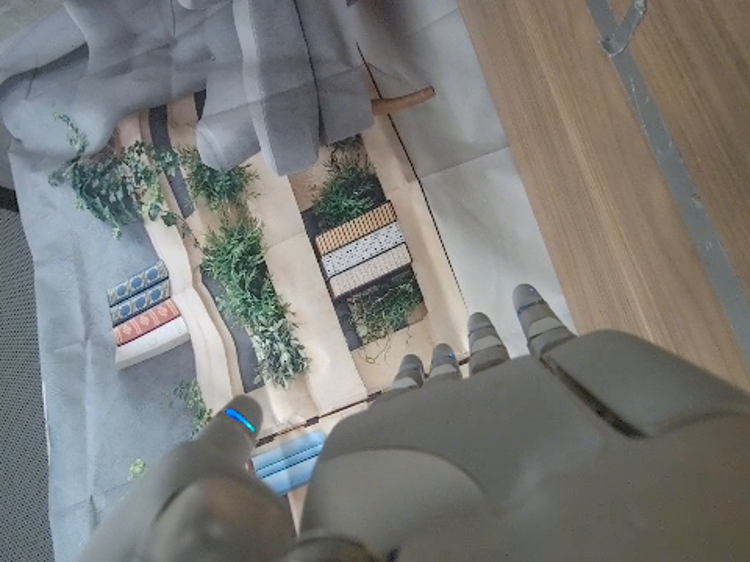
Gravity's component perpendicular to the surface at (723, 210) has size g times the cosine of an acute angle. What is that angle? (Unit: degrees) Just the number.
0

